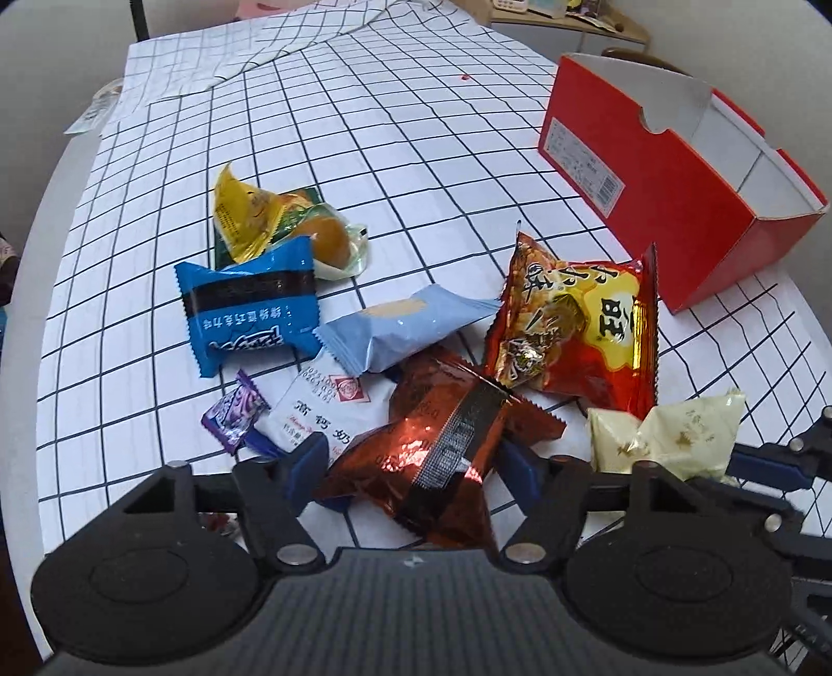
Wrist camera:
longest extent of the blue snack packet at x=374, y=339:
3.2 inches.
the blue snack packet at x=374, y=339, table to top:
1.7 inches.
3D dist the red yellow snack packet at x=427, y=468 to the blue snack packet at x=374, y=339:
2.6 inches.
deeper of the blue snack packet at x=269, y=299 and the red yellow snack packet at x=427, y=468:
The blue snack packet.
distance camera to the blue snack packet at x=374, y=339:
6.9 inches.
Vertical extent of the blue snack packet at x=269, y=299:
1.8 inches.
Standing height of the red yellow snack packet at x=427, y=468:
2.4 inches.
